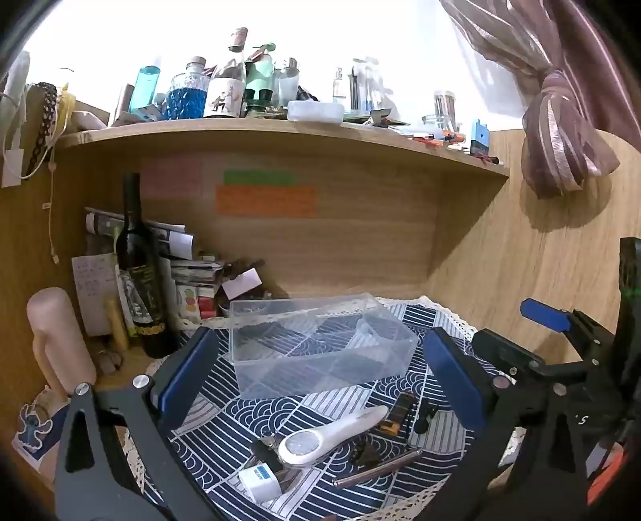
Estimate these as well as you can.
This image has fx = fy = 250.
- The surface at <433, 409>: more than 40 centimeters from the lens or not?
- no
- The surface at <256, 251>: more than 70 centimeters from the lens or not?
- no
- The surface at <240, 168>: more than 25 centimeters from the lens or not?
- yes
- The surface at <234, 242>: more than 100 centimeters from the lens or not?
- no
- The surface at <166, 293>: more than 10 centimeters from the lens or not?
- yes
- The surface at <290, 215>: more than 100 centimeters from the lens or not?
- no
